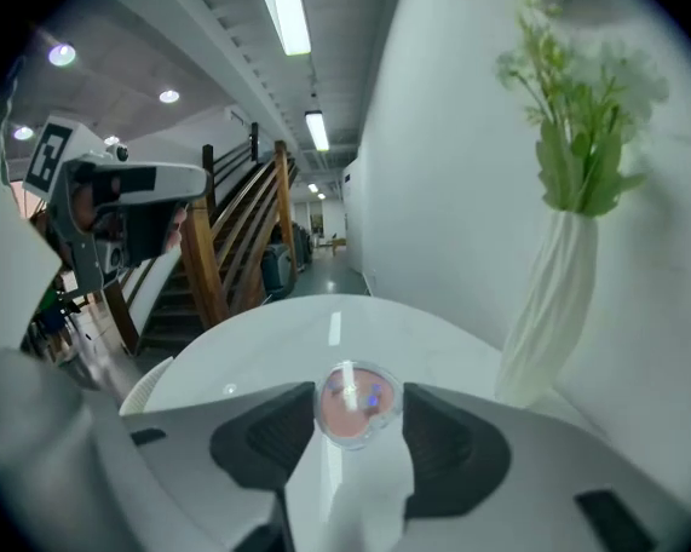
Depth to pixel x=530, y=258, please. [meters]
0.21
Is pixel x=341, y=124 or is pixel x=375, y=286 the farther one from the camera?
pixel x=341, y=124
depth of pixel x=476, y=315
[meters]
0.36
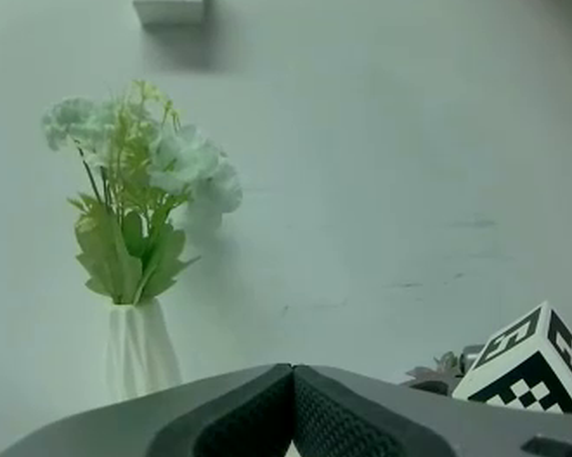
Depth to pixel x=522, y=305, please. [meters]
0.43
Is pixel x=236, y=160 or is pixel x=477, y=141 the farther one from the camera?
pixel x=477, y=141
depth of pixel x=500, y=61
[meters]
0.43
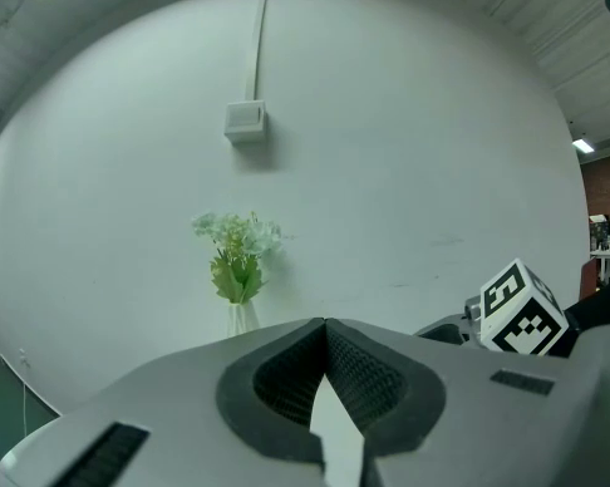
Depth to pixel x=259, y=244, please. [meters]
0.27
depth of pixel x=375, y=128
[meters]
0.41
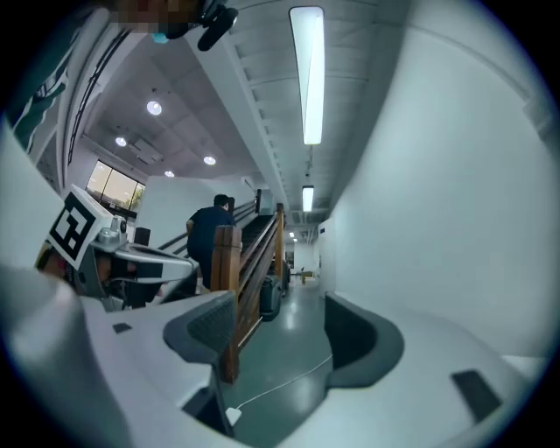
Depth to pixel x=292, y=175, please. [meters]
2.42
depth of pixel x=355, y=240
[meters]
1.65
